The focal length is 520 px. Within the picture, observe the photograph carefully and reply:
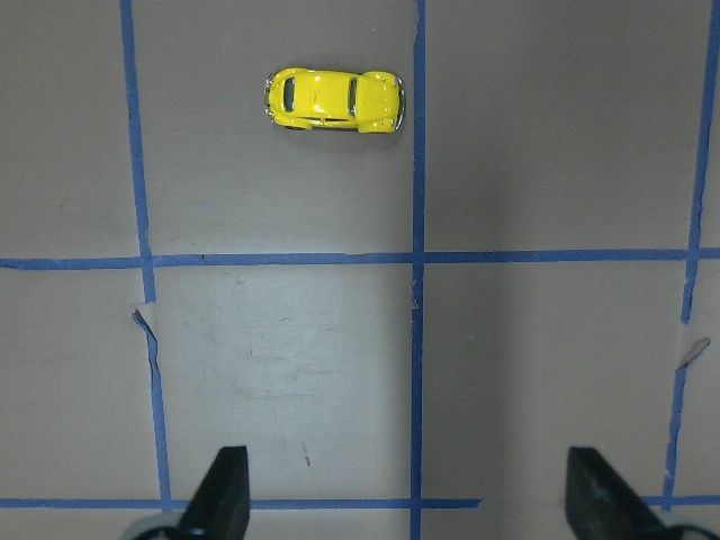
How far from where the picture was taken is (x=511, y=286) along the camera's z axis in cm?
46.4

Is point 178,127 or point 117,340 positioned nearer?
point 178,127

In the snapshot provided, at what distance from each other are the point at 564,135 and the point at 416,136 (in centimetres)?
12.4

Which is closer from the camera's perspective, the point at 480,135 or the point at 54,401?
the point at 480,135

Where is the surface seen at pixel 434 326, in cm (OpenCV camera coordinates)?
(6.5, 4.9, 47.1)

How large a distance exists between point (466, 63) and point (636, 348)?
0.294 metres

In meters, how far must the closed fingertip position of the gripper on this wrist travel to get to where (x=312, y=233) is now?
0.317

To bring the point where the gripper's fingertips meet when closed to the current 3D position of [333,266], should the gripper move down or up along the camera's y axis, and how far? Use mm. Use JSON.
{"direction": "up", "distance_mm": 63}

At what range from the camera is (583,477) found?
0.134 metres

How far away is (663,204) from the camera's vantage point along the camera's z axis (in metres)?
0.450

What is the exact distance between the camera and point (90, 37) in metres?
0.431

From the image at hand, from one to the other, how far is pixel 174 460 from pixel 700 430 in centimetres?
49.5

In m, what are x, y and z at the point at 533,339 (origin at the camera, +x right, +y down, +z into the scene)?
(0.154, 0.061, 0.472)

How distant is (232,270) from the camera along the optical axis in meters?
0.464

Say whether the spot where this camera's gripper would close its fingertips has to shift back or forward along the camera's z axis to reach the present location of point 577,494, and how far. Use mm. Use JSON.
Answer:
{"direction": "back", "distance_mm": 23}

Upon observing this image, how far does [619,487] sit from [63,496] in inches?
21.43

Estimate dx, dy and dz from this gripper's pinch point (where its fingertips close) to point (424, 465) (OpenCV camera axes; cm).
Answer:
(4.6, 12.5, 33.4)

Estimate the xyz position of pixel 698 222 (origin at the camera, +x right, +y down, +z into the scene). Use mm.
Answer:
(292, -44, 453)

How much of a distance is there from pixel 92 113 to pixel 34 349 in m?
0.221

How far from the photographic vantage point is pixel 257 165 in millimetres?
449

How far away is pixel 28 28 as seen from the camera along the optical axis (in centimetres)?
43.0

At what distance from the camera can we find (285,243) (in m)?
0.459

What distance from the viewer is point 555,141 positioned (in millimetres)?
442

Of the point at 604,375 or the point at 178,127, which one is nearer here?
the point at 178,127

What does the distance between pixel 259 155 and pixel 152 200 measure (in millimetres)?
102
